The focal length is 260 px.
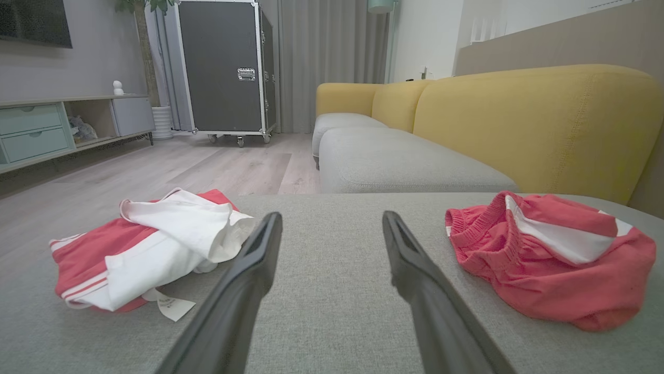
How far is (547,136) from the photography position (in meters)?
0.729

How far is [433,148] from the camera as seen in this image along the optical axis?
1081mm

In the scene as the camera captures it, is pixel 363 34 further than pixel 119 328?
Yes

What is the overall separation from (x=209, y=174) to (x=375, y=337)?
6.017 ft

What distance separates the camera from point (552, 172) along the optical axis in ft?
2.357

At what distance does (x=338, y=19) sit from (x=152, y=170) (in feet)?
9.574

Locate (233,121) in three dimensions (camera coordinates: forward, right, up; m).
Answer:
(2.575, -0.982, 0.648)

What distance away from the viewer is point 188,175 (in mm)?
1758

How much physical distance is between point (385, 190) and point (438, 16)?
206.2 cm

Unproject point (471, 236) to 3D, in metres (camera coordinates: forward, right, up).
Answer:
(0.287, 0.158, -0.056)

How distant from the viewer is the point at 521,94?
84.2 centimetres

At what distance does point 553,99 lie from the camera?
719 millimetres

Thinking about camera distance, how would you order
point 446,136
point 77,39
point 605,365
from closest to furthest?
1. point 605,365
2. point 446,136
3. point 77,39

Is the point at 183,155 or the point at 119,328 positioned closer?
the point at 119,328

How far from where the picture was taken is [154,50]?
123.74 inches

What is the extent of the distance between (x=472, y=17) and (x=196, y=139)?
289.1 centimetres

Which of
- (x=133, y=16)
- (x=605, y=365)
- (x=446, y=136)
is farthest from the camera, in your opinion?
(x=133, y=16)

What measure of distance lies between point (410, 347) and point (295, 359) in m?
0.090

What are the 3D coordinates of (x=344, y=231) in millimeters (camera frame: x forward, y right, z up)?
(347, 17, -60)

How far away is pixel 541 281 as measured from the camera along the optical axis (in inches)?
8.12

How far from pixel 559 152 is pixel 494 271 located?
27.64 inches

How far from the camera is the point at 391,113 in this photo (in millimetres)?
2131
